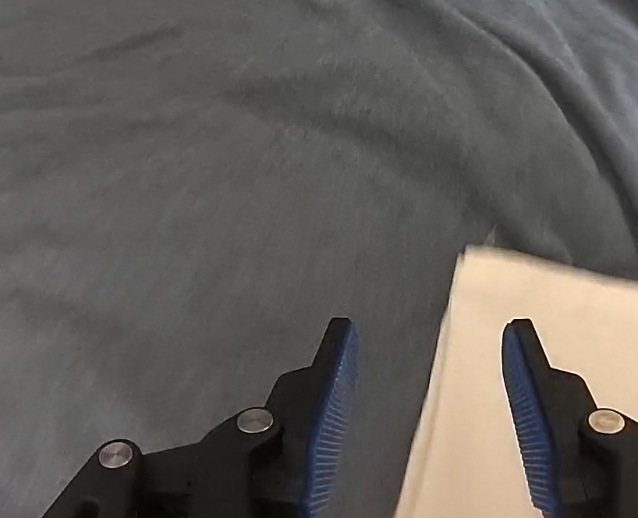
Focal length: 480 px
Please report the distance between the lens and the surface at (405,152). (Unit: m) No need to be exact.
0.25 m
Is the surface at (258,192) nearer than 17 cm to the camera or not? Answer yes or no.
no
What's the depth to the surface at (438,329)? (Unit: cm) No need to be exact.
21 cm
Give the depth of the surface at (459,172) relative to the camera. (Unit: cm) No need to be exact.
24 cm
